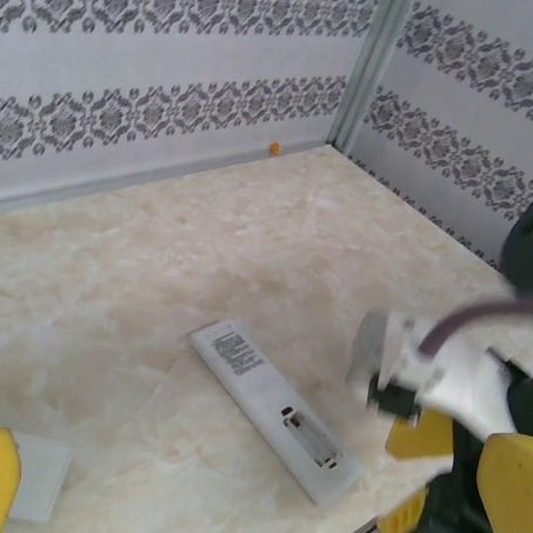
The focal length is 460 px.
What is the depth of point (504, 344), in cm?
54.8
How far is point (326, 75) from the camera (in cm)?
75.5
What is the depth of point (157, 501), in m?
0.331
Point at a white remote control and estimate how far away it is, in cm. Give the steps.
Position in the image: (270, 405)
Edge pixels: (213, 323), (343, 489)
Apparent size = √((343 − 213)² + (489 − 323)²) = 211 px
Real size ≈ 18.5 cm
Distance from the camera = focal length × real size / apparent size = 460 × 18.5 / 211 = 40.3 cm
